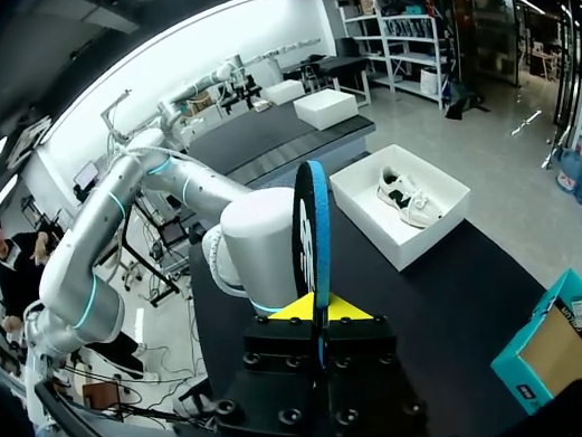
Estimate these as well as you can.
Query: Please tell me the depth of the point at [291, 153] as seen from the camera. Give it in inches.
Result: Its depth is about 51.8 in.
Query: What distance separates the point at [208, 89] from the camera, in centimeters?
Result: 356.2 cm from the camera.
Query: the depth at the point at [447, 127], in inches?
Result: Estimated at 89.1 in.
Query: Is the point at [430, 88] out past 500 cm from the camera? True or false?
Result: false
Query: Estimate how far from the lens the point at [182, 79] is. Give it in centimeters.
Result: The depth is 345.3 cm.
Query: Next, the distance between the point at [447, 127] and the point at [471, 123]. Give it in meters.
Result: Around 0.421 m, point to point.
